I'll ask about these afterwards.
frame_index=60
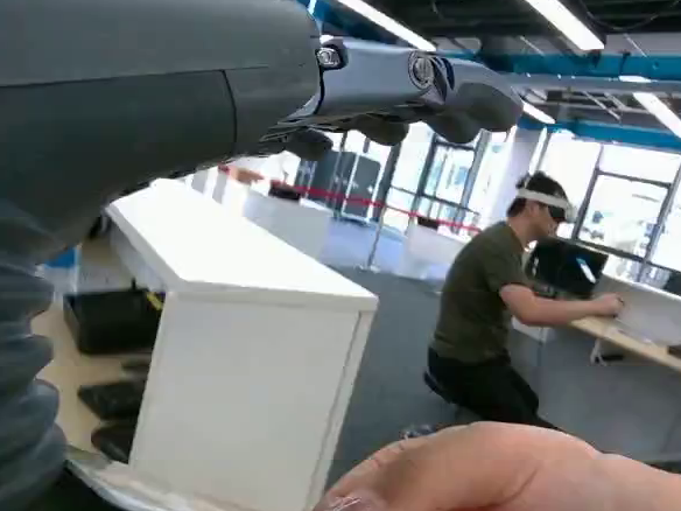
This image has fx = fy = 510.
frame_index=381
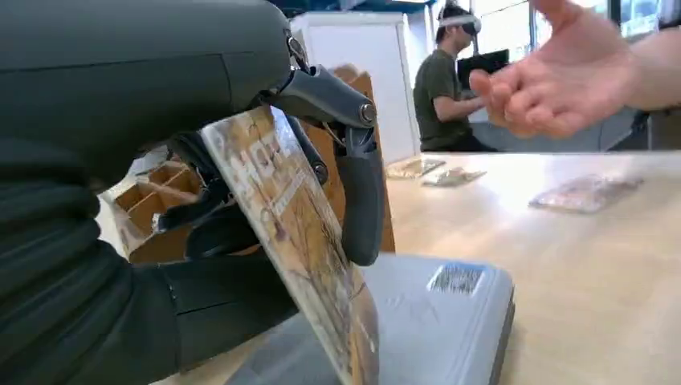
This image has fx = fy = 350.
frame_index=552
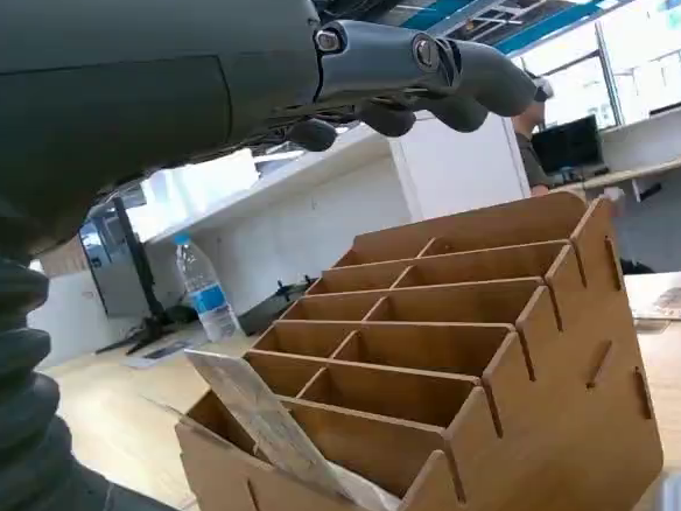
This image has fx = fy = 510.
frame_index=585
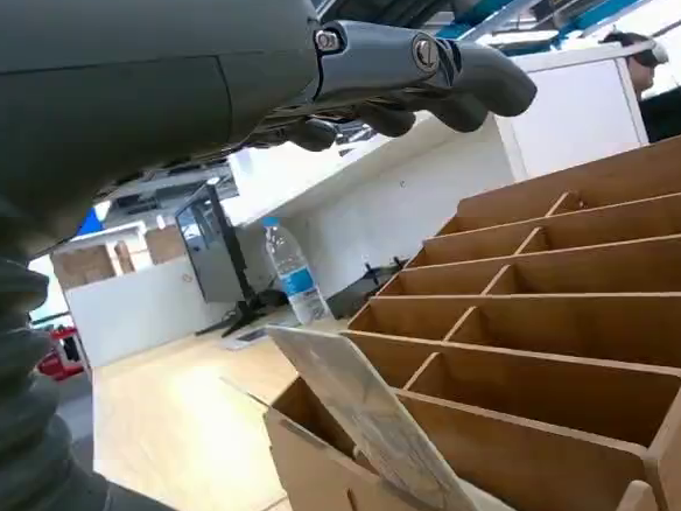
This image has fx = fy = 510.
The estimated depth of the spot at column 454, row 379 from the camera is 19.6cm.
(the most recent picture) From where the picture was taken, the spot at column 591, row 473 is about 11.8cm away.
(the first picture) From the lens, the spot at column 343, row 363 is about 57.9cm away.
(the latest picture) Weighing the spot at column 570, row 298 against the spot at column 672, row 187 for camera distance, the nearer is the spot at column 570, row 298.
